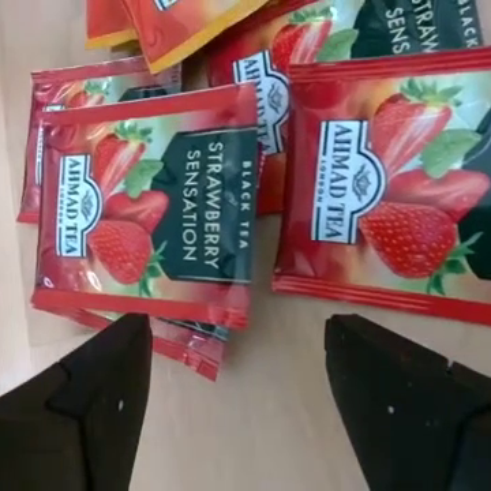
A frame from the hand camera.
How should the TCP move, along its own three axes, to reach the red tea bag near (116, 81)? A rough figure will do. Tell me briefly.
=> Go 0.04 m to the left, 0.06 m up and 0.08 m forward.
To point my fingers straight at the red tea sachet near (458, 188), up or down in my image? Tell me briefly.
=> The answer is up.
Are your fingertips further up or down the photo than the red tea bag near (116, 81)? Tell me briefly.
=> The fingertips are further down in the photo.
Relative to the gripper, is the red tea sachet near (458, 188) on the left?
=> no
